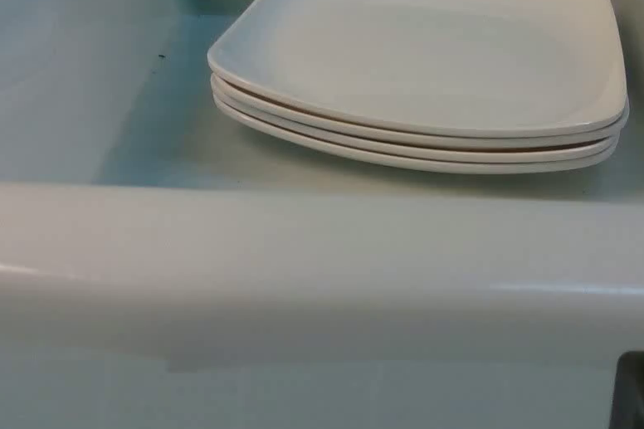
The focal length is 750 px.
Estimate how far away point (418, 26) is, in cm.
48.8
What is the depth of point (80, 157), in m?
0.393
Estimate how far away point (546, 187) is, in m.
0.413
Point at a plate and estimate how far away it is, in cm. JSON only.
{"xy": [385, 44], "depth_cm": 46.0}
